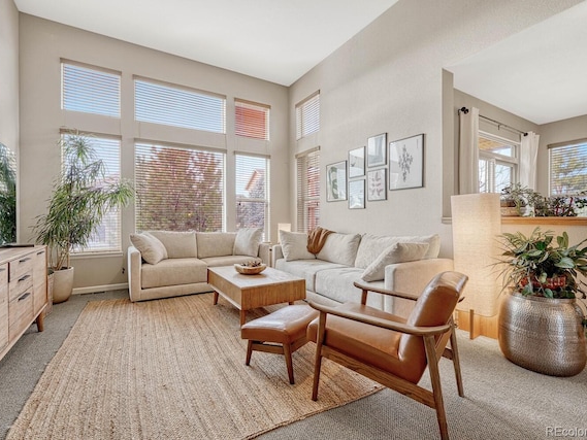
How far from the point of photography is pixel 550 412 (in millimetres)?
1655

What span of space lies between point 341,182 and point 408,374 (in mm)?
3415

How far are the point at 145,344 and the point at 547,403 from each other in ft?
9.16

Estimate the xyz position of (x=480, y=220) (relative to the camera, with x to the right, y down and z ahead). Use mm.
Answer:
(1558, -1, 2499)

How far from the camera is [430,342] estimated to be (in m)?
1.38

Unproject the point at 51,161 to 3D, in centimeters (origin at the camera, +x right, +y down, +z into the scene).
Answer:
(-336, -82, 388)

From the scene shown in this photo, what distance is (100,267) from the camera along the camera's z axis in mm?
4167

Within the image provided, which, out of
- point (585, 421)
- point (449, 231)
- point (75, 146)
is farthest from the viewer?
point (75, 146)

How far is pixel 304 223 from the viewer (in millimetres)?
5663

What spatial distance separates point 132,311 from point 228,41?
3992mm

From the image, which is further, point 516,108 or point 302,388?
point 516,108

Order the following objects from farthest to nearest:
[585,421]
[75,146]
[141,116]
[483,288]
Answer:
[141,116] > [75,146] > [483,288] > [585,421]

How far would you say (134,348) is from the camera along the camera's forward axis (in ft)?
7.62

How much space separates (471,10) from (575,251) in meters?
2.43

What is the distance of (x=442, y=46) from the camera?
3169 mm

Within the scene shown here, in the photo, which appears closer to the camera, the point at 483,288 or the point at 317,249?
the point at 483,288

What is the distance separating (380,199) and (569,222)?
1864 millimetres

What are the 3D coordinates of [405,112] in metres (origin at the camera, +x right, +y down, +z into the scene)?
(1.35, -1.29, 3.56)

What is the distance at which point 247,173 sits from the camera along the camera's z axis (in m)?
5.45

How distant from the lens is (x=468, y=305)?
8.55ft

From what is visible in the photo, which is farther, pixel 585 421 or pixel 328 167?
pixel 328 167

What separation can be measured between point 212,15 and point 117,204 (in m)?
2.89

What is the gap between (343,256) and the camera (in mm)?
3867
